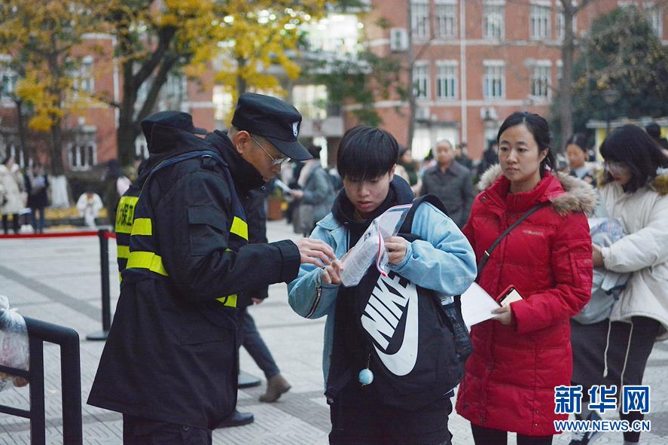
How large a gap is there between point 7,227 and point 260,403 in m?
17.6

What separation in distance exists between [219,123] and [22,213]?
28.2 meters

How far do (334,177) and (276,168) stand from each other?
12.8m

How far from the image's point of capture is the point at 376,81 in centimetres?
4037

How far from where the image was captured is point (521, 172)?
12.1 ft

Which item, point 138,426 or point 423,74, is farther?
point 423,74

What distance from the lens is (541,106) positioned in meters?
46.2

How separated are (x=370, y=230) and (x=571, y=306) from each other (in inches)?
47.5

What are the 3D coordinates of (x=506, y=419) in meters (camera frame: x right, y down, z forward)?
(0.71, 0.81, 3.59)

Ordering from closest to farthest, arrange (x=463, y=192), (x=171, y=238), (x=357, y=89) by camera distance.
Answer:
(x=171, y=238)
(x=463, y=192)
(x=357, y=89)

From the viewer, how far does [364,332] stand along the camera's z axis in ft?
9.65

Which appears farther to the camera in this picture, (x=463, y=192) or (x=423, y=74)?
(x=423, y=74)

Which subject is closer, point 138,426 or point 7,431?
point 138,426

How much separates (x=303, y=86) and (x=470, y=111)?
938cm

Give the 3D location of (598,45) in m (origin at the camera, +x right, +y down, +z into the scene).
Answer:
(6.44, -4.31, 21.17)

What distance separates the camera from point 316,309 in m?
3.05

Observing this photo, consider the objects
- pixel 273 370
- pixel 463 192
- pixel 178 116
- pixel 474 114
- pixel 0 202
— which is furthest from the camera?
pixel 474 114

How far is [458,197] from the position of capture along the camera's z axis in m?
10.2

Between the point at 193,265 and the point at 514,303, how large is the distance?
148 cm

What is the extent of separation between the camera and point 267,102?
9.47ft

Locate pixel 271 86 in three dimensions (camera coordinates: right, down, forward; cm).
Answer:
(-155, -337, 2149)

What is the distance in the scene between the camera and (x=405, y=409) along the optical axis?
292cm

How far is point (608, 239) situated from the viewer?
4.67 metres
